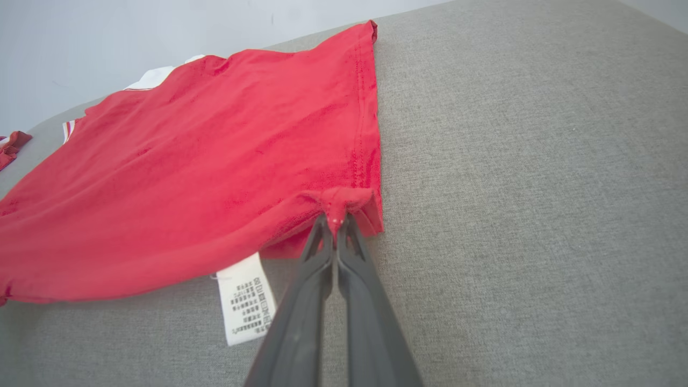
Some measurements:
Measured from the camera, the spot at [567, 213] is 14.4 cm away.
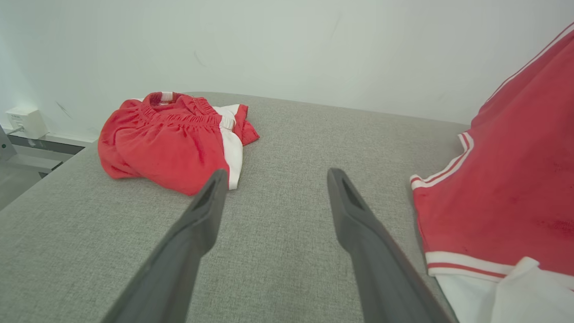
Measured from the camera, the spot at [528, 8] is 48.3 cm away.
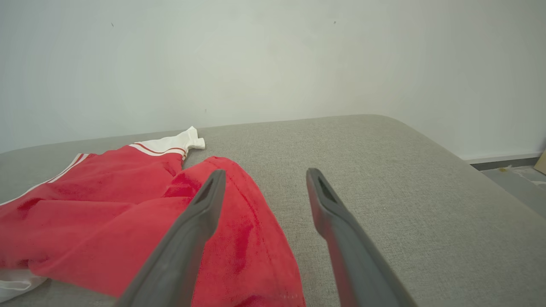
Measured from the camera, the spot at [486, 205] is 22.9 cm away.
